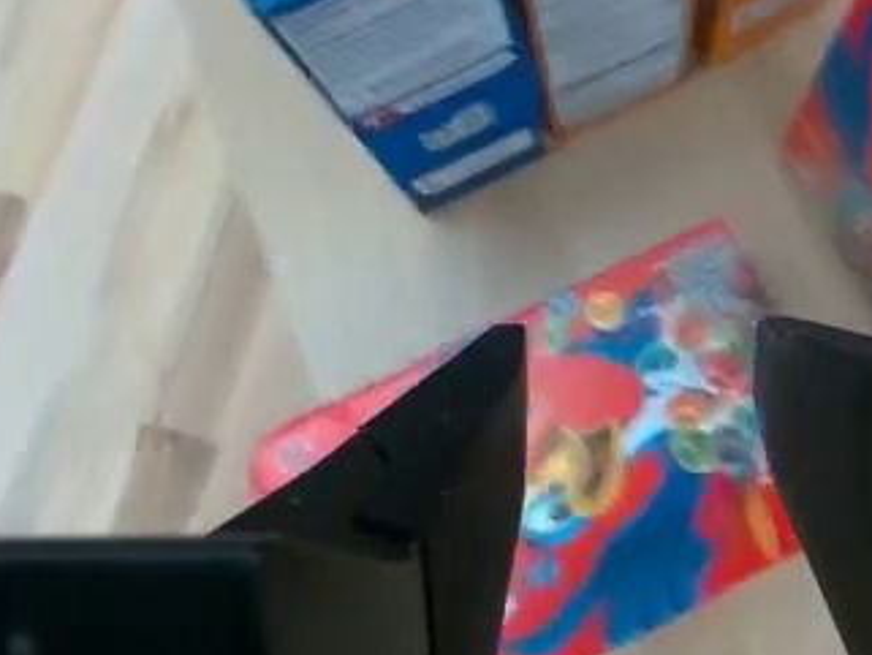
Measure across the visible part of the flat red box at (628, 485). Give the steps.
Physical span ≈ 8.2 cm
Edges: (599, 275), (649, 627)
Span in the image = √((649 − 599)² + (627 − 275)²) = 356 px
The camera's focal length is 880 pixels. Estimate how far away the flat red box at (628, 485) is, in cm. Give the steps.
Distance from the camera = focal length × physical span ÷ span in the image = 880 × 8.2 ÷ 356 = 20.3 cm
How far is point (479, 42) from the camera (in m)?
0.176
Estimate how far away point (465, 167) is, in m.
0.233
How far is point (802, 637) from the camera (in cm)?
22.4
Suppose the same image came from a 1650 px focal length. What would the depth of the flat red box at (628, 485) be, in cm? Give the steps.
Distance from the camera = focal length × physical span ÷ span in the image = 1650 × 8.2 ÷ 356 = 38.0 cm
